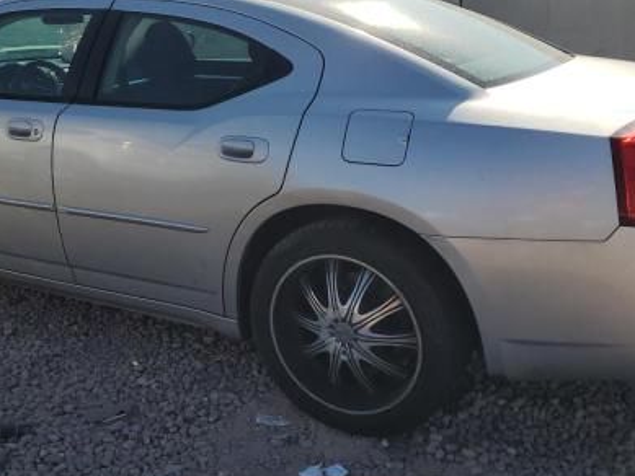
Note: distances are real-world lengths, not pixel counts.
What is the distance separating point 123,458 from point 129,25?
1.72 m

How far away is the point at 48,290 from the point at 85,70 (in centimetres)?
102

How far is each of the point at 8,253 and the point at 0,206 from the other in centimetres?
24

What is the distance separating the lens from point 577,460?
3095 millimetres

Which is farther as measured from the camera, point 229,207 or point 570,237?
point 229,207

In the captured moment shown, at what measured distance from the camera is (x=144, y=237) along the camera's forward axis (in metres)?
3.46

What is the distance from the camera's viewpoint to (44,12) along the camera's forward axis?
386 centimetres

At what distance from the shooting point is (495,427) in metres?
3.27

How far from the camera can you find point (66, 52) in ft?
12.4

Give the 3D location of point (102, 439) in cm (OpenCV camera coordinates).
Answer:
(-78, 73, 322)

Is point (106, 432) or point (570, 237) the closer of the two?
point (570, 237)

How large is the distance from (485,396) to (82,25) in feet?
7.32

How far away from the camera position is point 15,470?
9.88 feet

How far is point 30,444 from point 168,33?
1.67m

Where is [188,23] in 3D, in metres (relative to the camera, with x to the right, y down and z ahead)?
(-0.51, -0.85, 3.47)

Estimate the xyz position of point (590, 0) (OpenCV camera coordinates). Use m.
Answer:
(2.12, -1.86, 7.11)

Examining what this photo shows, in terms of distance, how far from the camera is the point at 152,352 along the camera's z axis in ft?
12.8

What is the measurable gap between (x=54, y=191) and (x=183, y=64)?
753mm

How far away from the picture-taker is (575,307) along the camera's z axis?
2.78 meters

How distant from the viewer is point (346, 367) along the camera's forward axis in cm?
319
